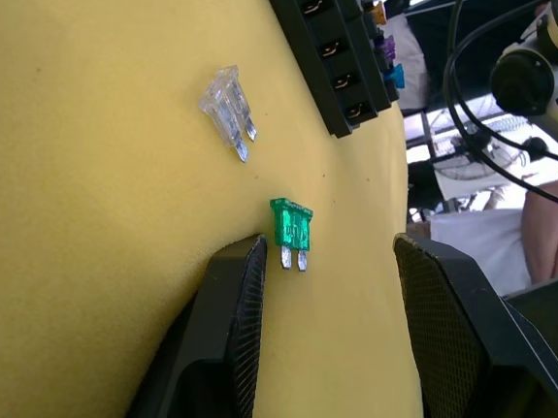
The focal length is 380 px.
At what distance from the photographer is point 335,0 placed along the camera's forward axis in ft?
0.50

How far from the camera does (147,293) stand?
71 mm

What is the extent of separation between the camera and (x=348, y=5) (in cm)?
15.6

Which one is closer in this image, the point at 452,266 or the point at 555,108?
the point at 452,266

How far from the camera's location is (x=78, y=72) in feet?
0.23

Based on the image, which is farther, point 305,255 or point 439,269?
point 305,255

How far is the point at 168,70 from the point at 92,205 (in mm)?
40

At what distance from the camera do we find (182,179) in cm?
8.6

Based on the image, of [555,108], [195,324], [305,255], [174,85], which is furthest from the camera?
[555,108]

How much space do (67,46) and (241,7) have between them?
8.0cm

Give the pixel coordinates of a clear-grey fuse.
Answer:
(228, 104)

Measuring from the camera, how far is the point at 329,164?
7.33 inches

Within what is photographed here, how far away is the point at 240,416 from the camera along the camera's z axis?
64mm

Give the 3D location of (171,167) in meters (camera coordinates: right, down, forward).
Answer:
(-0.023, -0.009, 0.083)

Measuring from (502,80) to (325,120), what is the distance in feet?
0.81

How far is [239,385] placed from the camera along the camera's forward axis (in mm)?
63

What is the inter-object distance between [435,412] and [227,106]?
8.4 cm

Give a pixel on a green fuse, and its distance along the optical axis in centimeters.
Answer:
[291,227], 11.2 centimeters

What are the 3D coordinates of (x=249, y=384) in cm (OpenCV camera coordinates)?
(-0.6, 3.3, 7.1)
